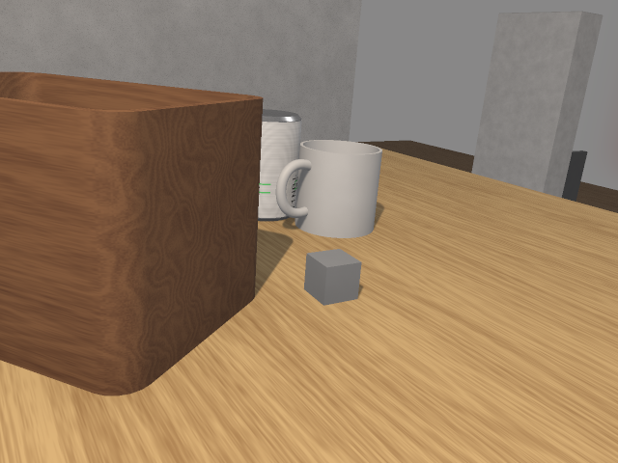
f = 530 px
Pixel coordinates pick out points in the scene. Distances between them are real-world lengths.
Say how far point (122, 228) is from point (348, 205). About 30.4 cm
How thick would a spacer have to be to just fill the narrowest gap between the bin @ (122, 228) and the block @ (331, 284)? About 3.9 cm
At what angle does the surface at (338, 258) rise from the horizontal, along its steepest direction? About 0°
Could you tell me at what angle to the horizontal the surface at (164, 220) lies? About 90°
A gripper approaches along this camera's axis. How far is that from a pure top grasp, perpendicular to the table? About 72°
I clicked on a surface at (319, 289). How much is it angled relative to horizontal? About 90°
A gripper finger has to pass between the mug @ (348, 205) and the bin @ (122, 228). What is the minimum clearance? About 11.7 cm
